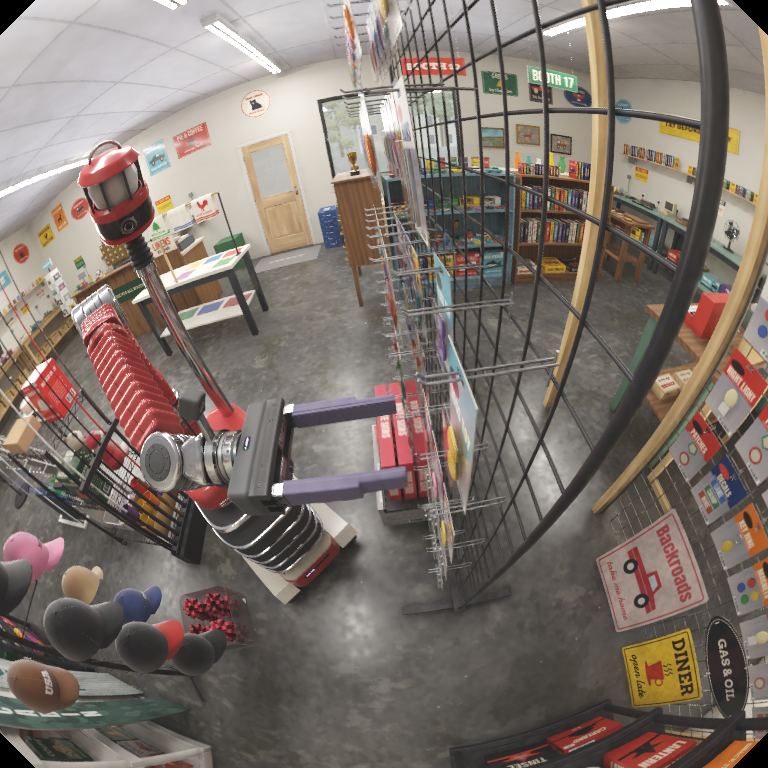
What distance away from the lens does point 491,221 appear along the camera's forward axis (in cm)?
285.2

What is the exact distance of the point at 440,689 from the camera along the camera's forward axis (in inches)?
33.54

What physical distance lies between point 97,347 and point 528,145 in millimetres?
5973

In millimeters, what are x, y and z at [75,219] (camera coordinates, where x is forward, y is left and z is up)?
(3472, 6306, 3362)

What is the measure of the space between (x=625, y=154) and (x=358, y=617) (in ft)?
21.657

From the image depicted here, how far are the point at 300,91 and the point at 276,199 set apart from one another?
1.871 metres

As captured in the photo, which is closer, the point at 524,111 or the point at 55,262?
the point at 524,111

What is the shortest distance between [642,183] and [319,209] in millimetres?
5459

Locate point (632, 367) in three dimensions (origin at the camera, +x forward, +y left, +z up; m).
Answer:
(1.487, -1.518, 0.101)

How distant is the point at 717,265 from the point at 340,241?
570.2 cm

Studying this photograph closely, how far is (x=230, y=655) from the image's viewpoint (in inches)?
38.92

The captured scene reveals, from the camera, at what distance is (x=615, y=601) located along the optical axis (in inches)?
35.93

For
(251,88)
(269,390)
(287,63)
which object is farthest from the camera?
(251,88)

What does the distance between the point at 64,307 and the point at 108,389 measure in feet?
18.392

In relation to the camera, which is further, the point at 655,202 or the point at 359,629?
the point at 655,202

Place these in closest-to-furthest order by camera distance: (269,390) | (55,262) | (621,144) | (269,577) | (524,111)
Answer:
(524,111) → (269,577) → (269,390) → (621,144) → (55,262)

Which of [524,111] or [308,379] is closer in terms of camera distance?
[524,111]

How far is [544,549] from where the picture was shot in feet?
4.074

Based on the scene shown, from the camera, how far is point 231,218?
172.35 inches

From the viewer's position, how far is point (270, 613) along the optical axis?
3.838 ft

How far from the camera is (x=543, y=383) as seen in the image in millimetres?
2015

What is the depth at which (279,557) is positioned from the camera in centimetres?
106.2

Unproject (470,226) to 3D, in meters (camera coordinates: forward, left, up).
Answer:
(2.892, -0.902, 1.642)
